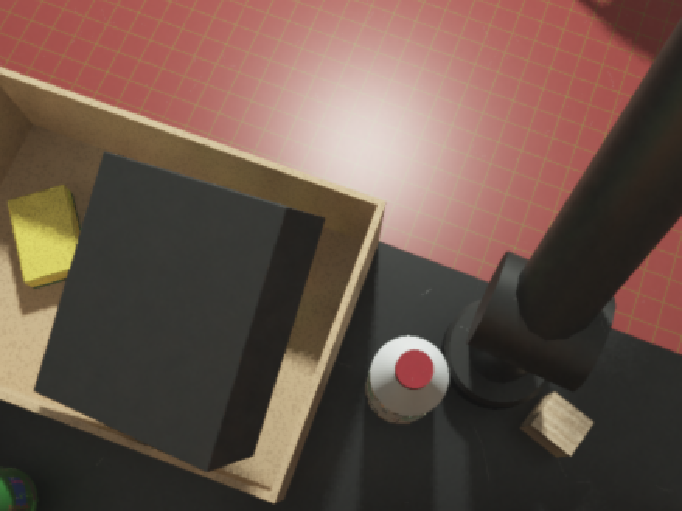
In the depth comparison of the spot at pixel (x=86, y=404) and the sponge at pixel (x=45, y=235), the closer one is the spot at pixel (x=86, y=404).
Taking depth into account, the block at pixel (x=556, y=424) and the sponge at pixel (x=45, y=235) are 50.4 cm apart.
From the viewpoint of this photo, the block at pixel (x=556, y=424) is 70.6 cm away.
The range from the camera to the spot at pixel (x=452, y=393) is 76.0 cm.
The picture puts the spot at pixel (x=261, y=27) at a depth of 171.6 cm.
